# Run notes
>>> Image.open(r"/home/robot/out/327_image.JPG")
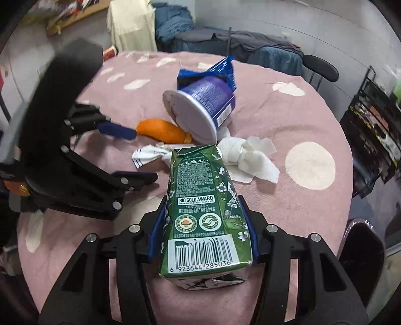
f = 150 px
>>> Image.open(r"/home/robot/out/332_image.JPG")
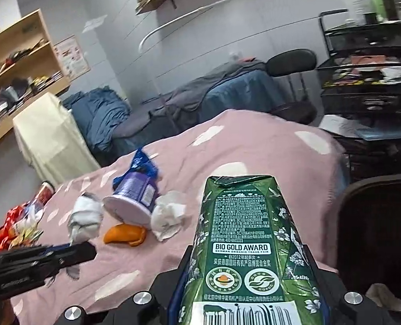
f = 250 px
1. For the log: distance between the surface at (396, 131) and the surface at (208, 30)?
~1442 millimetres
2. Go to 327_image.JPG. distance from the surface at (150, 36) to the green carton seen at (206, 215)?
1681 millimetres
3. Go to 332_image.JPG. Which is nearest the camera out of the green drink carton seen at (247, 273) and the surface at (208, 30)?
The green drink carton seen at (247, 273), I think.
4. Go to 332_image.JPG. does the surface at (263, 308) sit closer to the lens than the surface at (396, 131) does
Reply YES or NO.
YES
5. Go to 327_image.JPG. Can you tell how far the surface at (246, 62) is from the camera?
Its depth is about 731 millimetres.
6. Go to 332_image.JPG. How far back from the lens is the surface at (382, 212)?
I'd estimate 266 millimetres.
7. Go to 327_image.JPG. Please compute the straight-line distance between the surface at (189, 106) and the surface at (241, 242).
~137 millimetres
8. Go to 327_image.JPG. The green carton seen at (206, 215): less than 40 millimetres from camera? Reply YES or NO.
NO
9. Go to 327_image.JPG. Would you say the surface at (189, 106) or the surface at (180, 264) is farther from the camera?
The surface at (189, 106) is the farther one.
